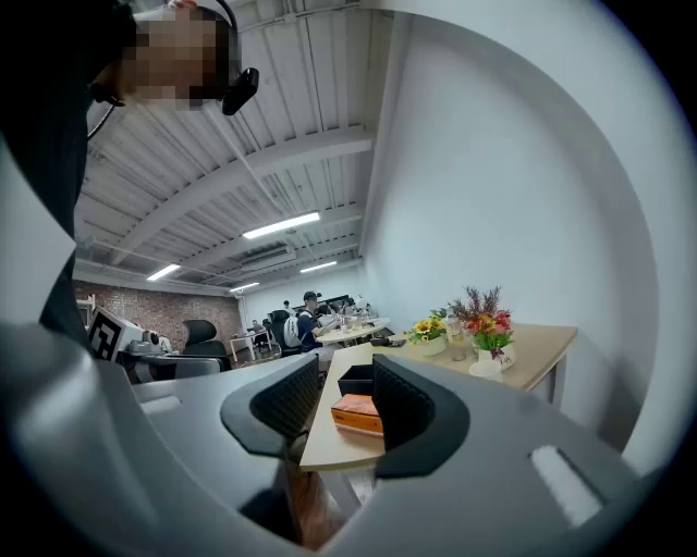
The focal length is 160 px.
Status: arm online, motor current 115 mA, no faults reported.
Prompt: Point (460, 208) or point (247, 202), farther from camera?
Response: Measured from the camera, the farther of point (460, 208) and point (247, 202) is point (247, 202).

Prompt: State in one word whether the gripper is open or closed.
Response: Open

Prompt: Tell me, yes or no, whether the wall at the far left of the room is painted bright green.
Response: No, it's brick.

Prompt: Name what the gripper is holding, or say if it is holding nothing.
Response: Nothing

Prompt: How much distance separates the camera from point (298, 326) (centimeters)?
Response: The distance between the lens and point (298, 326) is 216 centimeters.

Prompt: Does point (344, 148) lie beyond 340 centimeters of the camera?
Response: no

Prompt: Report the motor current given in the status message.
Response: 115 mA

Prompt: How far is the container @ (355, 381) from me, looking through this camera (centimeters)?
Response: Along the camera's viewing axis, the container @ (355, 381) is 48 centimeters out.

